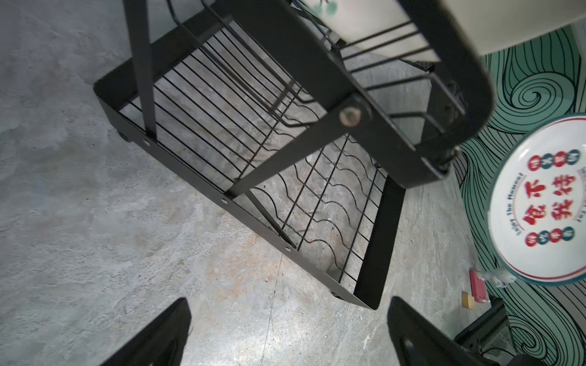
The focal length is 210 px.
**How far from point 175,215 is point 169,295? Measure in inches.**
3.4

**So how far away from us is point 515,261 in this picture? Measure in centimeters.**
26.4

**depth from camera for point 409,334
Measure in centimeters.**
7.9

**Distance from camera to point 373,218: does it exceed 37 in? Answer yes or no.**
No

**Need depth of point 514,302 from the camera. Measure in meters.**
0.594

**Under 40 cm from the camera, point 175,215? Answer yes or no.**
Yes

